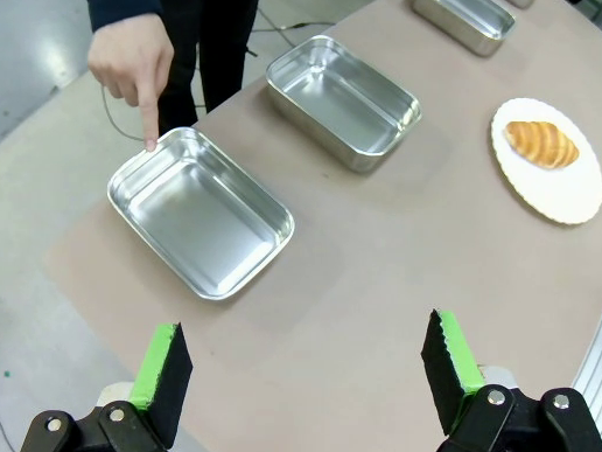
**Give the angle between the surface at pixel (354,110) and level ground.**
About 1 deg

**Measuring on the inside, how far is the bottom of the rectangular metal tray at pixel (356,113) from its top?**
About 5.3 cm

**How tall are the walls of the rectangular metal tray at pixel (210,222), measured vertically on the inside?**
About 5.2 cm

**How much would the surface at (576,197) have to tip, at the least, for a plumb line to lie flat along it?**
About 83 deg

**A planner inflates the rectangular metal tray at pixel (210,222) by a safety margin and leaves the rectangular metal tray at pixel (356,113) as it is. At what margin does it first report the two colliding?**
About 10.0 cm

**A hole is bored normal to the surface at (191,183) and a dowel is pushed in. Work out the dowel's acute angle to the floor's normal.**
About 6 deg

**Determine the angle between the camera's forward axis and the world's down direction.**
About 24 deg

